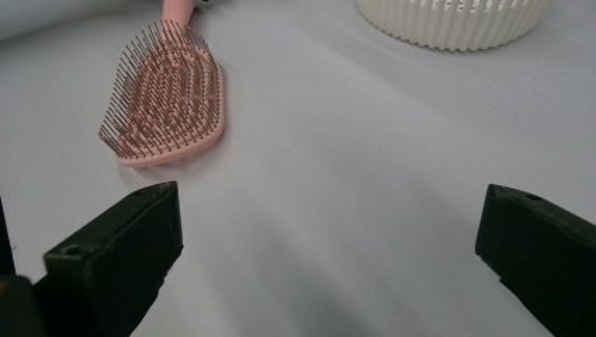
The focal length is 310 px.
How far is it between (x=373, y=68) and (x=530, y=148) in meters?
0.111

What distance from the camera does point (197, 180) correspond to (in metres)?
0.184

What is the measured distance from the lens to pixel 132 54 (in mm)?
275

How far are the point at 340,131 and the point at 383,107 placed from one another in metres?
0.034

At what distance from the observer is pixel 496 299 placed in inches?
4.99

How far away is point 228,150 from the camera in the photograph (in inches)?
7.64

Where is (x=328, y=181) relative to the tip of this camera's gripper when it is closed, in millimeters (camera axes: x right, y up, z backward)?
(8, -1, -59)

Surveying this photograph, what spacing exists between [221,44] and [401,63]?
0.152m

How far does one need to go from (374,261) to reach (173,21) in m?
0.252

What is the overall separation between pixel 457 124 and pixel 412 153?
3.6cm

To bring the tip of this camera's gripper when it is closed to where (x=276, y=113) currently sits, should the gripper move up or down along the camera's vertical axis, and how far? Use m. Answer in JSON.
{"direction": "up", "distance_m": 0.044}

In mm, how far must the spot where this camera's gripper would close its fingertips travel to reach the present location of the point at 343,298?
57

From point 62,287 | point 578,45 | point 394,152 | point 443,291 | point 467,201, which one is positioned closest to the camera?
point 62,287

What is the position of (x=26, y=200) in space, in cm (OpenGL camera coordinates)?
(-17.2, -2.0, -19.2)

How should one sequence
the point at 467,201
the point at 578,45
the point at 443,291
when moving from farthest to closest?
the point at 578,45 → the point at 467,201 → the point at 443,291

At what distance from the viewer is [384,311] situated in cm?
13.0

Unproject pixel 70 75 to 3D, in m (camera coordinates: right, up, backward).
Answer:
(-0.202, 0.083, -0.270)

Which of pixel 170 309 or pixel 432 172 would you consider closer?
pixel 170 309

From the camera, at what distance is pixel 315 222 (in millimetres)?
158

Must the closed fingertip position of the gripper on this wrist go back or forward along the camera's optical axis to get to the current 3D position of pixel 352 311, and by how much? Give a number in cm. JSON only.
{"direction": "forward", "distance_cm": 1.9}

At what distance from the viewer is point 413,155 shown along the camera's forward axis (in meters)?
0.174

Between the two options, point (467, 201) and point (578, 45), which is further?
point (578, 45)

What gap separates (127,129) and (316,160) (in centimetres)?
13.3

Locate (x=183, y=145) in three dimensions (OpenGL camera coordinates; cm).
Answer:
(-7.2, 1.4, -19.2)

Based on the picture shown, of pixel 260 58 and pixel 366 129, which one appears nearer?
pixel 366 129

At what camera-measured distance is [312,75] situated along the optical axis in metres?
0.226

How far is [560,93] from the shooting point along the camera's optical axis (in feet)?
0.611
